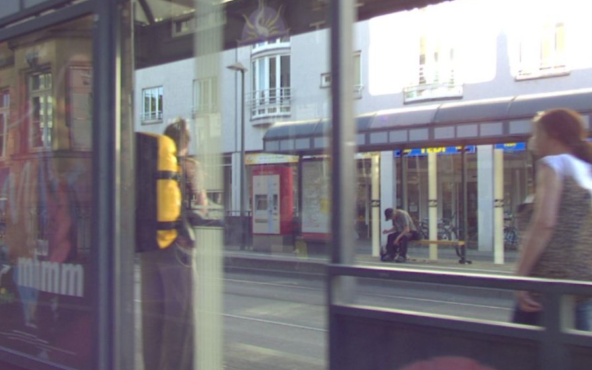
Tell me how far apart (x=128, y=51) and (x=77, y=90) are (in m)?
0.38

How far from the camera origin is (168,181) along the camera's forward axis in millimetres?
3514

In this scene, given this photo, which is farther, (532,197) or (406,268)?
(406,268)

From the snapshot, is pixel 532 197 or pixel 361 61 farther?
pixel 532 197

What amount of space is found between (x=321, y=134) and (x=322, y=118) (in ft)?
0.19

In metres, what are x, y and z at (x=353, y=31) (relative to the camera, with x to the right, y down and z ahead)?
(0.20, -0.52, 2.29)

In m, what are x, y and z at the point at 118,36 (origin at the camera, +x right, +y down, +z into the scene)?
(-0.85, -0.69, 3.07)

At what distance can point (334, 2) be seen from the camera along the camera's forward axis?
7.60ft

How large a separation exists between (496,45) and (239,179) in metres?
18.8

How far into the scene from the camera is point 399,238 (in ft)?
42.7

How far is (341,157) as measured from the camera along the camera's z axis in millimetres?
2352

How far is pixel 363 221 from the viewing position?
2254 millimetres

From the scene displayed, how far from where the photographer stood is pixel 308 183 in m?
2.40

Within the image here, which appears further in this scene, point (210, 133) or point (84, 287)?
point (84, 287)

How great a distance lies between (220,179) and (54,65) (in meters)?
1.31

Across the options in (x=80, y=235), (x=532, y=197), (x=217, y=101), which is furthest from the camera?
(x=80, y=235)

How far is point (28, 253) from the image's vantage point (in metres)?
18.0

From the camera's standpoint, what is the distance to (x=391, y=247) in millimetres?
12979

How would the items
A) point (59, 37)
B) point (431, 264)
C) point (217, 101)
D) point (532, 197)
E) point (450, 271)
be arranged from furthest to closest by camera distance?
point (431, 264) > point (450, 271) > point (59, 37) > point (532, 197) > point (217, 101)

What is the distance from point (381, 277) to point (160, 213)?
838 centimetres

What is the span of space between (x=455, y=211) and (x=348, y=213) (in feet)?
74.5

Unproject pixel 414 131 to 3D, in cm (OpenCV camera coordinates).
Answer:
(210, -92, 1193)

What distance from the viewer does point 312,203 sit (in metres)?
2.37
